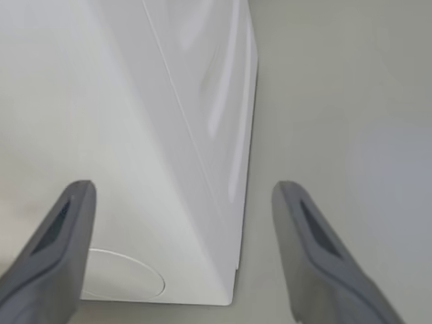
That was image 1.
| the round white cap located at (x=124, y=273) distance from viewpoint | 40 centimetres |
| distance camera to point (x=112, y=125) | 25 centimetres |
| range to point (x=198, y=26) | 36 centimetres |
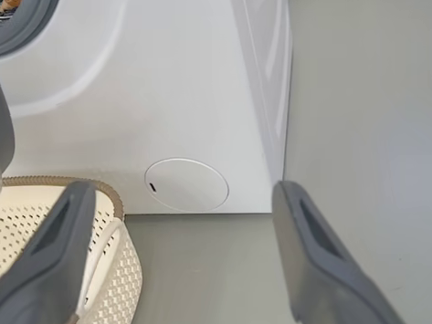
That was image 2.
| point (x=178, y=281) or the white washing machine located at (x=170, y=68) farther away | Point (x=178, y=281) |
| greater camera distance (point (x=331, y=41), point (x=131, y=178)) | Point (x=331, y=41) |
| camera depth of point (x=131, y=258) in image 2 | 50 centimetres |
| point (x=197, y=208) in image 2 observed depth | 58 centimetres |
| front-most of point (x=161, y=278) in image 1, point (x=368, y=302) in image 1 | Point (x=368, y=302) in image 1 |
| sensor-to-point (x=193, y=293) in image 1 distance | 41 centimetres |
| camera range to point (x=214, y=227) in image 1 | 38 centimetres |
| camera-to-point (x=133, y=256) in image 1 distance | 37 centimetres |
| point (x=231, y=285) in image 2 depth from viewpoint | 54 centimetres |
